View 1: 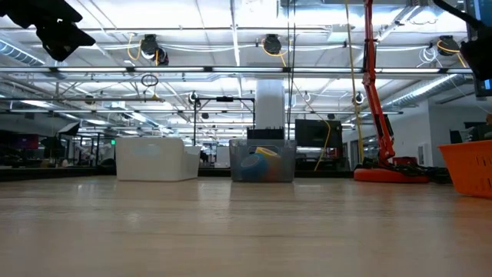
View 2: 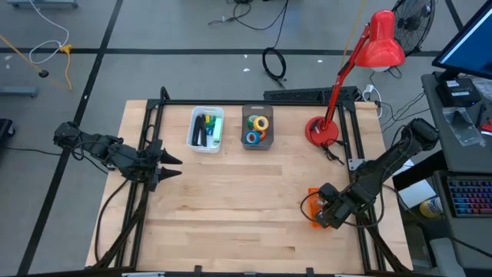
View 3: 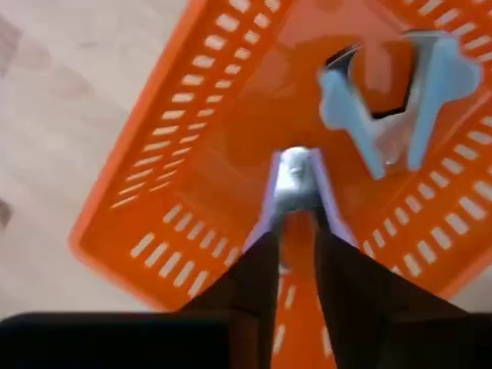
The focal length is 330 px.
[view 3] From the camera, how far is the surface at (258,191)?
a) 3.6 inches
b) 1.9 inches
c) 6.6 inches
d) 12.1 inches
c) 6.6 inches

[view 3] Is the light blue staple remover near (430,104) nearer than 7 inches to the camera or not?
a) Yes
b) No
a) Yes

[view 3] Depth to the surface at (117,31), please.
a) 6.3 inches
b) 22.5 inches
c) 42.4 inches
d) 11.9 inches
a) 6.3 inches

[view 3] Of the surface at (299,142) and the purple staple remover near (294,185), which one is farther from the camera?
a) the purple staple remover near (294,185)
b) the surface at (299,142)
b) the surface at (299,142)

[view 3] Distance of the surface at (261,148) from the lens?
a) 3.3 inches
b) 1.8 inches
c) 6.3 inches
c) 6.3 inches

